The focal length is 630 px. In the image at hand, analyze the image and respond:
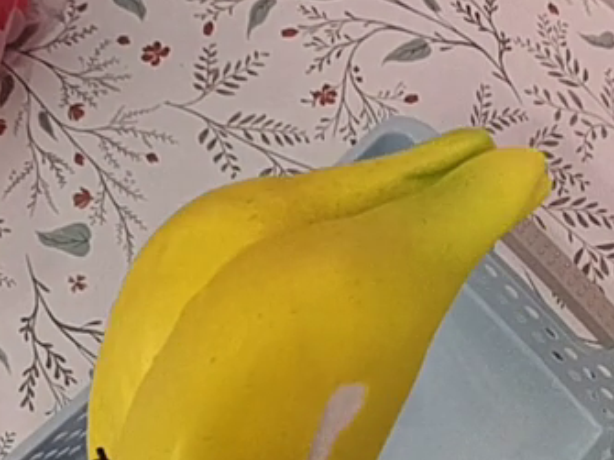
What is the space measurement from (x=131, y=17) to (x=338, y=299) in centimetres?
35.1

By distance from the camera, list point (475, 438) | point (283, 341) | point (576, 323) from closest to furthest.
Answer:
point (283, 341)
point (576, 323)
point (475, 438)

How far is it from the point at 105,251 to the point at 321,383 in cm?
28.9

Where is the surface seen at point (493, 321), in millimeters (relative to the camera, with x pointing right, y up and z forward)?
(101, -50, 326)

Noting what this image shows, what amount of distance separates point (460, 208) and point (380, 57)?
0.298 m

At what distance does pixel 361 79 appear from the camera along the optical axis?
36.1 cm

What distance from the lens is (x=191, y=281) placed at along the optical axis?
0.264 feet

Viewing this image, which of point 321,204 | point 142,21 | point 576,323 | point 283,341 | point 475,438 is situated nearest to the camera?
point 283,341

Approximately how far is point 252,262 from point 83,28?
1.153 ft

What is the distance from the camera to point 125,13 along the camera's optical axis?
370 millimetres

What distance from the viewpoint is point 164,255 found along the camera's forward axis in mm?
86

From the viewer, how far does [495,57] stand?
1.200ft

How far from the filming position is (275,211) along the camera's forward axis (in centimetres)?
8.6

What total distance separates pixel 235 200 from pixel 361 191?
0.019 metres

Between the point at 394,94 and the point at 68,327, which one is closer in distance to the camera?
the point at 68,327

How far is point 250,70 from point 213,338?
31.4cm

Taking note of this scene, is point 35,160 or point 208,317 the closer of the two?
point 208,317

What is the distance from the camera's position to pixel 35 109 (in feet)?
1.160

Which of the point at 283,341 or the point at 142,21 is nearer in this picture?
the point at 283,341

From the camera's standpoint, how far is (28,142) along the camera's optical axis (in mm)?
348

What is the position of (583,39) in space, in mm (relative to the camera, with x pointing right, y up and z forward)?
(185, 118, 371)

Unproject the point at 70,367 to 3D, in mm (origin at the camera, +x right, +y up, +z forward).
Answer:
(-127, -77, 319)

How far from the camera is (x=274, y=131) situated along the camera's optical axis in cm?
35.2
